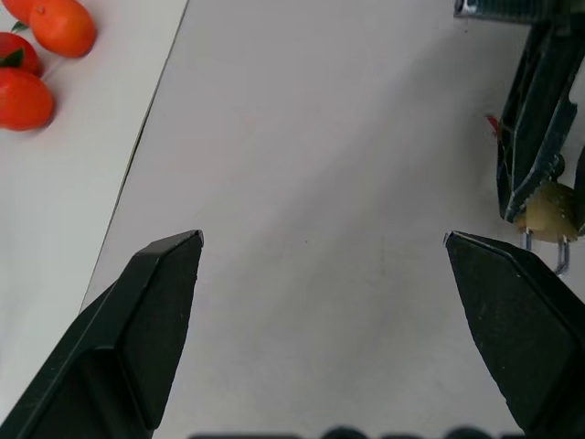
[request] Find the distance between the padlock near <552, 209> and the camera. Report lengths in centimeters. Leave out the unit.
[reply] 14.4
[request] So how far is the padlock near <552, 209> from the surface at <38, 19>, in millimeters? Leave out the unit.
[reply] 349
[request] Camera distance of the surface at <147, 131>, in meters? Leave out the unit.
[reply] 0.236
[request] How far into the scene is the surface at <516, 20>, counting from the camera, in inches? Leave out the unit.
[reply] 5.2
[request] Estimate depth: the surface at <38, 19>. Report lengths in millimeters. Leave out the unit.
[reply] 265
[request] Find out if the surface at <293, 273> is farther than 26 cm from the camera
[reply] nope
